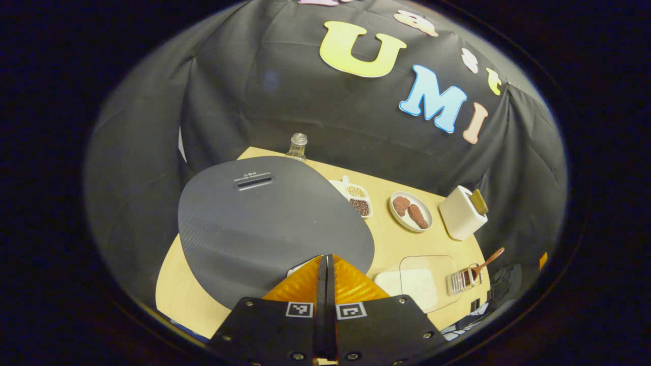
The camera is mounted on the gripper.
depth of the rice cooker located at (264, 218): 16.0 cm
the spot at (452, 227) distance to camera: 50.3 cm
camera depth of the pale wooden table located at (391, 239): 44.9 cm
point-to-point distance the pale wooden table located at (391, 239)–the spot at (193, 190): 50.2 cm
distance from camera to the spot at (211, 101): 44.2 cm
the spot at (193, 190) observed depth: 14.7 cm
